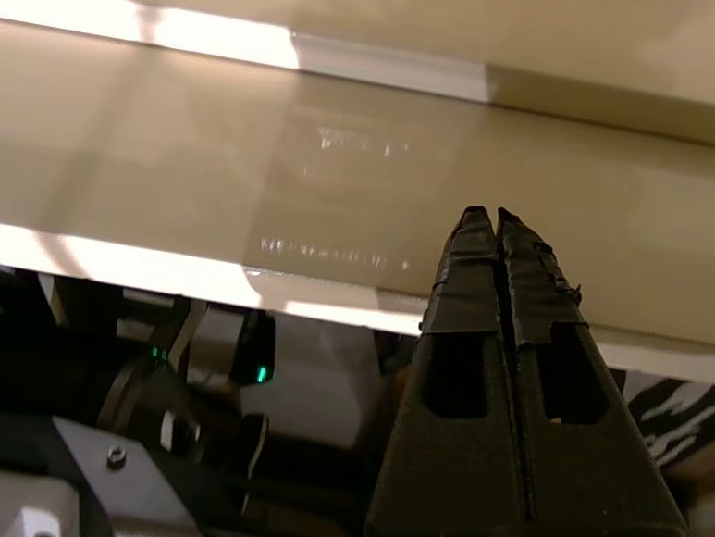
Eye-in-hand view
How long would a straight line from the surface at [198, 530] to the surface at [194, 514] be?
approximately 0.9 cm
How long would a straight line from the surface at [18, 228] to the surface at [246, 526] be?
approximately 23.2 cm
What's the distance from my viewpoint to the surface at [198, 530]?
approximately 32.7 cm
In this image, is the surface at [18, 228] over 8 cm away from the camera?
yes
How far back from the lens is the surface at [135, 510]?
approximately 33.5 cm
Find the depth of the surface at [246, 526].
approximately 33.0 cm
